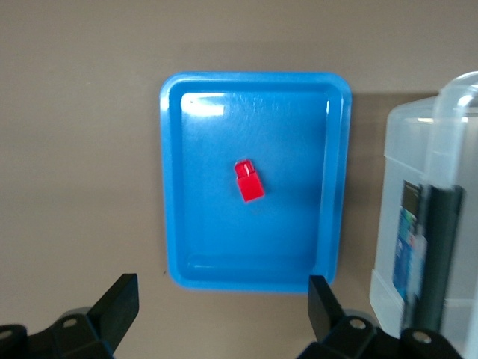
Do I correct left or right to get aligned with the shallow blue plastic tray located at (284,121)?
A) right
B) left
A
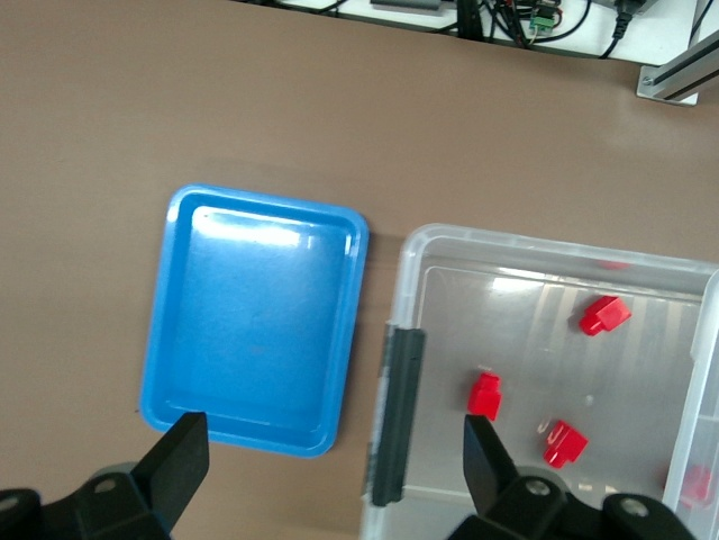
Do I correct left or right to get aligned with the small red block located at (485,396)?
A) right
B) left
A
